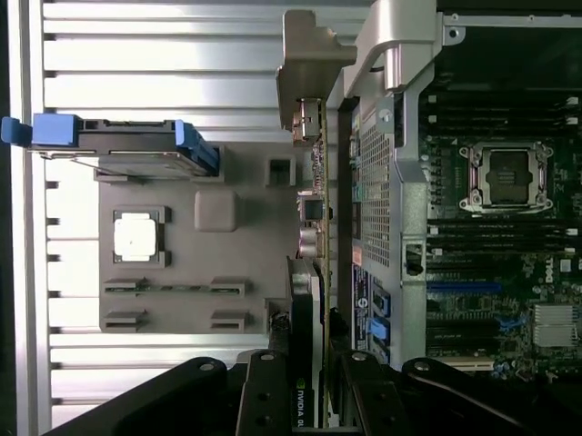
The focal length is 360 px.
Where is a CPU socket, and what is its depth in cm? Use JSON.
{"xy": [507, 172], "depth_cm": 37.8}
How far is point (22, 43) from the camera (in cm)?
38.6
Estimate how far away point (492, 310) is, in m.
0.383
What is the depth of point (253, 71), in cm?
39.1
